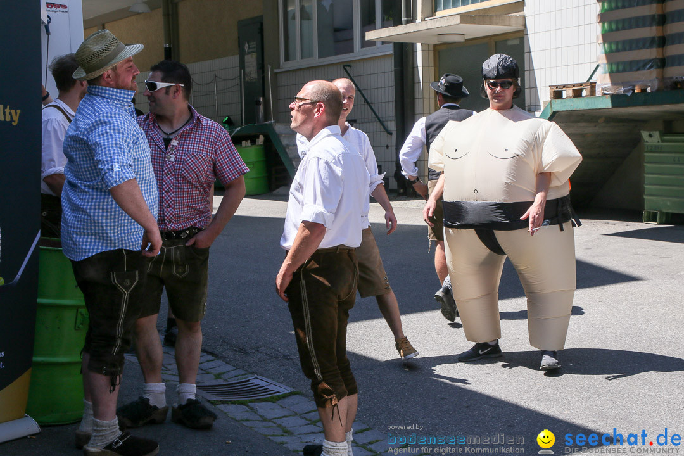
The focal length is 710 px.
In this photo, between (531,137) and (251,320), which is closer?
(531,137)

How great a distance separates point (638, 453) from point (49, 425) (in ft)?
9.80

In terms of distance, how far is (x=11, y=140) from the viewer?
11.2 ft

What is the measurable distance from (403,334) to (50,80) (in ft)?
11.8

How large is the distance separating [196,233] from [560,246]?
2.24 metres

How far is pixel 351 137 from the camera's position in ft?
15.9

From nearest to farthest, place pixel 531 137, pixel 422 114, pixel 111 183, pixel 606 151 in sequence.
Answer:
pixel 111 183 < pixel 531 137 < pixel 606 151 < pixel 422 114

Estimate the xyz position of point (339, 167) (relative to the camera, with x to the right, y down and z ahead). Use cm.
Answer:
(-1, -26, 308)

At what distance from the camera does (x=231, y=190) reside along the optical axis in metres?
3.96

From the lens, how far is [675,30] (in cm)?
816

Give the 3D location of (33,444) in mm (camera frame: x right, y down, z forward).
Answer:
(-1529, 1074, 3498)

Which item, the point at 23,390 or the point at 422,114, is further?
the point at 422,114

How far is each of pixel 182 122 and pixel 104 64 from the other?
71cm

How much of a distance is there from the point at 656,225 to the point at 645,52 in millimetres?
2727

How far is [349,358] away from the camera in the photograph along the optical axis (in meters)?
4.96

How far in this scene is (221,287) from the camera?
7133mm

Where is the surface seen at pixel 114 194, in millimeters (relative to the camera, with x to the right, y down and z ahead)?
(-977, -143, 3029)

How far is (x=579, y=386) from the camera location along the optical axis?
4281 millimetres

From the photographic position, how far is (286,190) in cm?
1573

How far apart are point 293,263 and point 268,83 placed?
1510cm

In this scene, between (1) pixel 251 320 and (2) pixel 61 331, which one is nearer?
(2) pixel 61 331

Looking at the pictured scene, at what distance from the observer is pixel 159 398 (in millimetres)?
3818

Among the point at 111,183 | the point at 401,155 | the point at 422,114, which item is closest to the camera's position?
the point at 111,183
